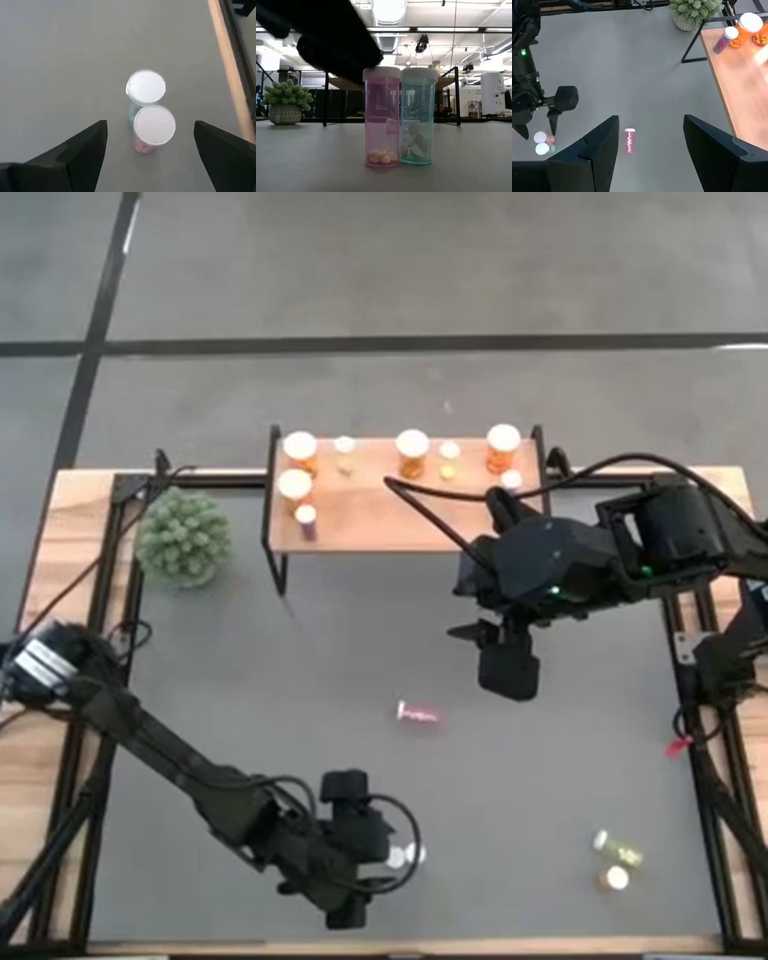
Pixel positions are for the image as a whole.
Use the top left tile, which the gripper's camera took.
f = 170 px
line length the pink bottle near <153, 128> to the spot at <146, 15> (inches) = 7.1
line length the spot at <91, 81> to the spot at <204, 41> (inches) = 5.9
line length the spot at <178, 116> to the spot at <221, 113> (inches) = 1.9
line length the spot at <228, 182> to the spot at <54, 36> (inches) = 8.5
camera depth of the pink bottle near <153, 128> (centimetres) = 10.4
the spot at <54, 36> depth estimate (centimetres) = 20.7
